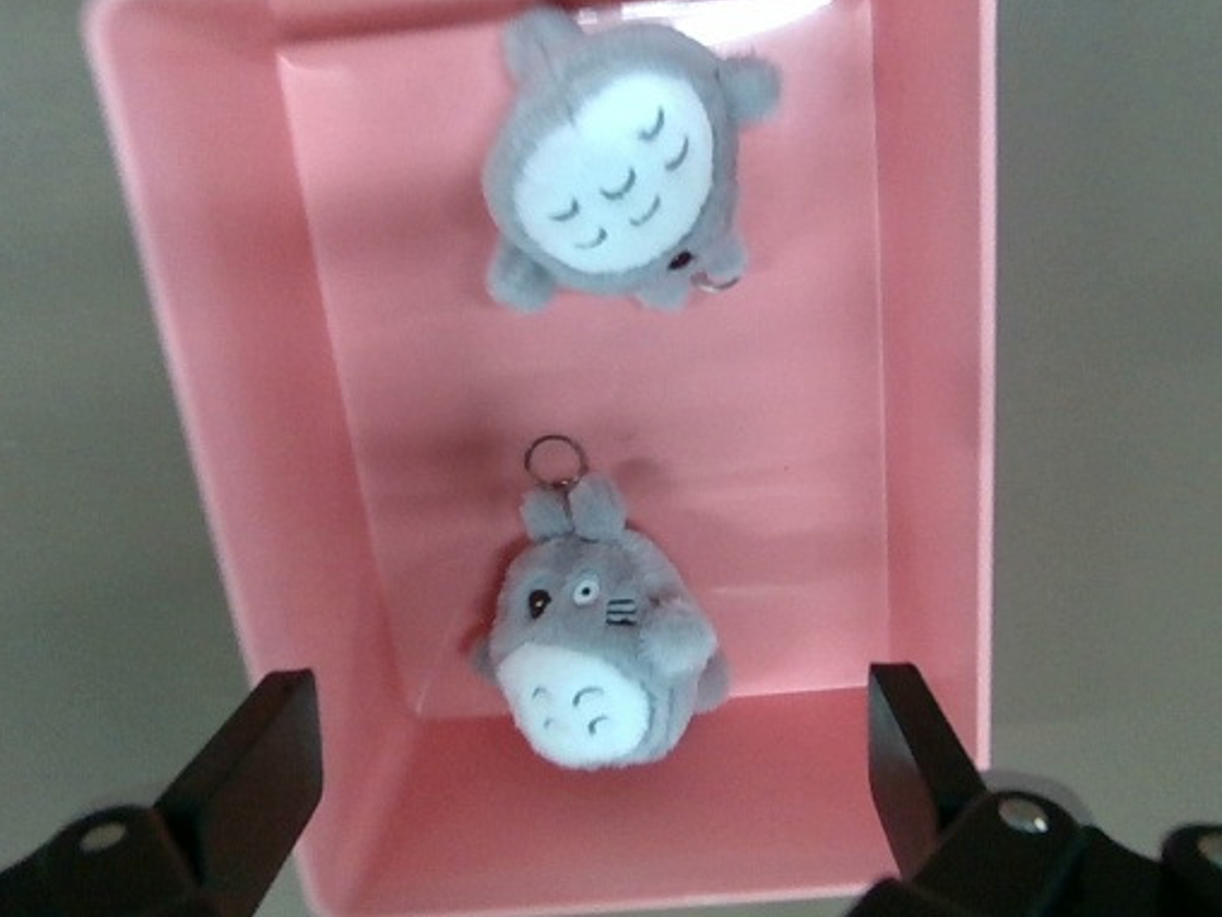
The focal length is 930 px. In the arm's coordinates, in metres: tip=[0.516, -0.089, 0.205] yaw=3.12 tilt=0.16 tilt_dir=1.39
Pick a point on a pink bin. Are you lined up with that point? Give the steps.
Pink bin: at (790, 429)
Going straight down, the gripper lands at: (635, 347)
Gap right in the image ≈ 0.063 m
Gap up in the image ≈ -0.035 m
Image right, in the arm's axes = (cos(yaw), sin(yaw)) = (cos(3.12), sin(3.12)) = (-1.000, 0.022)
Image up, in the arm's axes = (-sin(yaw), cos(yaw)) = (-0.022, -1.000)
Move = gap right × image right + gap up × image up = 0.063 × (-1.000, 0.022) + (-0.035) × (-0.022, -1.000) = (-0.062, 0.036) m
Goal = tip + move = (0.516, -0.089) + (-0.062, 0.036) = (0.454, -0.053) m
Length of the move = √((-0.062)² + 0.036²) = 0.072 m
Lined up (within 0.02 m)? 0.072 ≥ 0.02, so no
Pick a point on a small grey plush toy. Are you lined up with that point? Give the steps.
Small grey plush toy: at (609, 172)
Going straight down, the gripper lands at: (635, 347)
Gap right in the image ≈ -0.005 m
Gap up in the image ≈ 0.076 m
Image right, in the arm's axes = (cos(yaw), sin(yaw)) = (cos(3.12), sin(3.12)) = (-1.000, 0.022)
Image up, in the arm's axes = (-sin(yaw), cos(yaw)) = (-0.022, -1.000)
Move = gap right × image right + gap up × image up = -0.005 × (-1.000, 0.022) + 0.076 × (-0.022, -1.000) = (0.003, -0.076) m
Goal = tip + move = (0.516, -0.089) + (0.003, -0.076) = (0.519, -0.165) m
Length of the move = √(0.003² + (-0.076)²) = 0.076 m
Lined up (within 0.02 m)? 0.076 ≥ 0.02, so no
